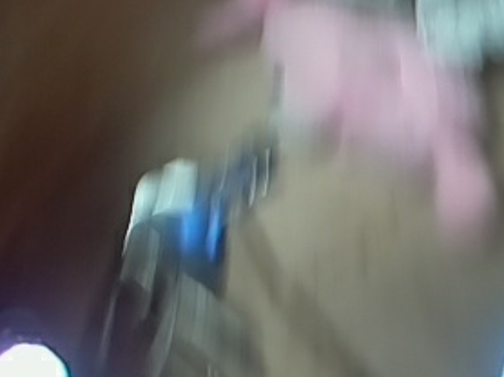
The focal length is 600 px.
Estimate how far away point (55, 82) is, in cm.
17.0
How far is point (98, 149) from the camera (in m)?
0.188
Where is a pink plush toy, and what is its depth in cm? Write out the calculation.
Location: (363, 84)
Endpoints: (313, 132), (398, 20)
Size in the image = sqrt((398 - 313)**2 + (132 - 20)**2) = 141 px
Actual size ~ 3.5 cm
Distance from the camera = focal length * actual size / size in the image = 600 * 3.5 / 141 = 14.9 cm
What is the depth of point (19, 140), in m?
0.171
